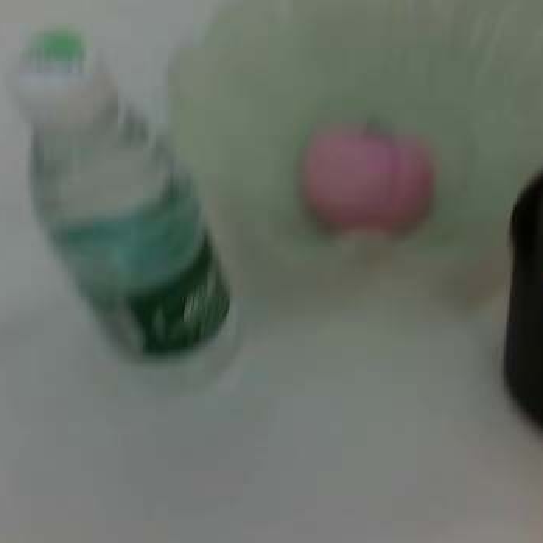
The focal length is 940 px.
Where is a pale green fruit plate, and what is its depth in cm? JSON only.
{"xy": [456, 53], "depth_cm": 50.8}
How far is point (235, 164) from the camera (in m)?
0.459
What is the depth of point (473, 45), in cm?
50.2
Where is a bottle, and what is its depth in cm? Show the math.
Position in the image: (114, 198)
Edge pixels: (55, 245), (183, 171)
Apparent span = sqrt((183 - 55)^2 + (245 - 171)^2) = 148 px
Physical span ≈ 5.4 cm
Depth = focal length * physical span / apparent span = 940 * 5.4 / 148 = 34.3 cm
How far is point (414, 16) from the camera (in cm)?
51.3
